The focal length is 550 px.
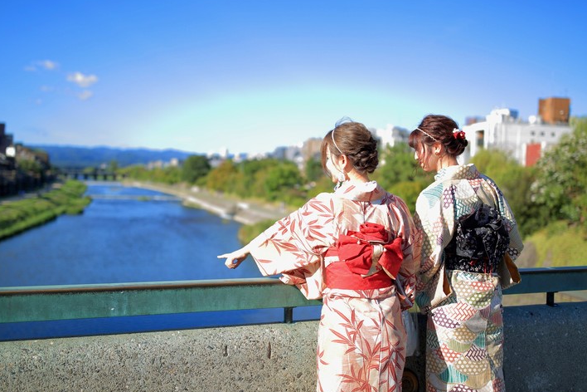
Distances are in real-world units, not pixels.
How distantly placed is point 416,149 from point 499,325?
2.57 feet

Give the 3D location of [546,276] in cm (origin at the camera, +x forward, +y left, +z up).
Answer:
(279, -127, -41)

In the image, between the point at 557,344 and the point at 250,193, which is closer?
the point at 557,344

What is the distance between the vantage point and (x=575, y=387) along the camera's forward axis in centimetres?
285

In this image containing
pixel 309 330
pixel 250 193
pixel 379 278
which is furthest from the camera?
pixel 250 193

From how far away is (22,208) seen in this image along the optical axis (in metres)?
59.1

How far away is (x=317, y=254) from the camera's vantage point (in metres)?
2.02

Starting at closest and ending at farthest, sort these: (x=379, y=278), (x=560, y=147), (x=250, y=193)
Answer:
(x=379, y=278) < (x=560, y=147) < (x=250, y=193)

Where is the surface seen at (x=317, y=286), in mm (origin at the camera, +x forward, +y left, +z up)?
(2075, -92, -337)

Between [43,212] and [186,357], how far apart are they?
65.2m

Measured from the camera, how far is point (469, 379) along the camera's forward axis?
2.17 m

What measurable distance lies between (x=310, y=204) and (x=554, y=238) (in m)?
20.6

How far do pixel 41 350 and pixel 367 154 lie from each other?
1394 mm

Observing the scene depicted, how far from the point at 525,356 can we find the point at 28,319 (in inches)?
88.4

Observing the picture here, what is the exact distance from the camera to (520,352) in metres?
2.71

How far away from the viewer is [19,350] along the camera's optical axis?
6.59 feet

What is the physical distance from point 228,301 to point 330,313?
19.6 inches

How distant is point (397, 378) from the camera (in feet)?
6.70

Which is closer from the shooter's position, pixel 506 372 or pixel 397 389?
pixel 397 389

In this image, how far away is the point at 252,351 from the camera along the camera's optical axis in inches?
89.9

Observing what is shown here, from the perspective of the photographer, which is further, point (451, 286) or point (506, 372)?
point (506, 372)

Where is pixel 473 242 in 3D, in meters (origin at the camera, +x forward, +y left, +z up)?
(2.15, -0.70, -0.18)

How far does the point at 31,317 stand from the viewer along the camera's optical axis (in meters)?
2.04
